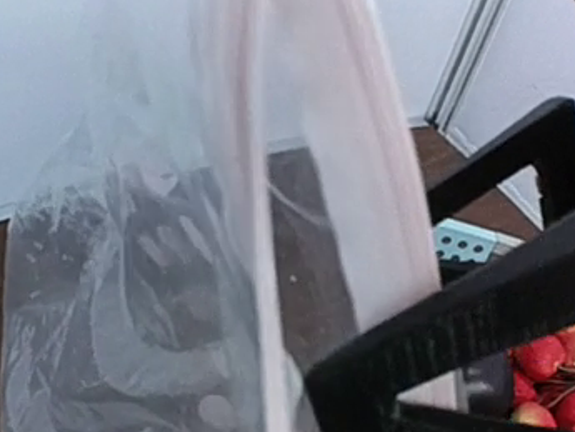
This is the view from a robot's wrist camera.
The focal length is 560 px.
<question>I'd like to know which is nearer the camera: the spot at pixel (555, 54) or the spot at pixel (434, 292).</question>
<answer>spot at pixel (434, 292)</answer>
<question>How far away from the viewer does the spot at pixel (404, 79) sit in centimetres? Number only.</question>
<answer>69.3</answer>
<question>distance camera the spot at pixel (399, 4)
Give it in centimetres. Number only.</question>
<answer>60.0</answer>
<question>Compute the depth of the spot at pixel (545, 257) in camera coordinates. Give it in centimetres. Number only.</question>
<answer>7.2</answer>
